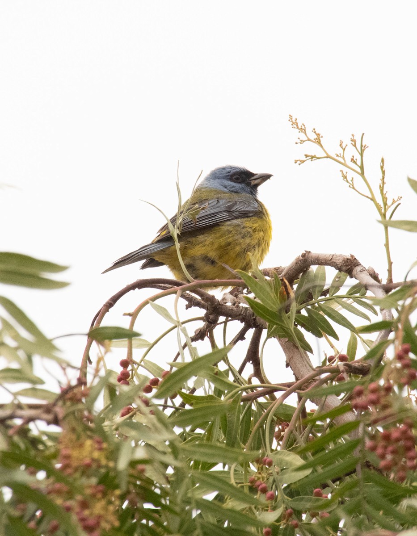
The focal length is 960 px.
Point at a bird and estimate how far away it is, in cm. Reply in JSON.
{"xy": [213, 230], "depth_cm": 77.1}
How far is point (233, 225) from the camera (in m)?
0.781
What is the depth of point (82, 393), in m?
0.364
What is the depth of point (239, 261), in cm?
76.4
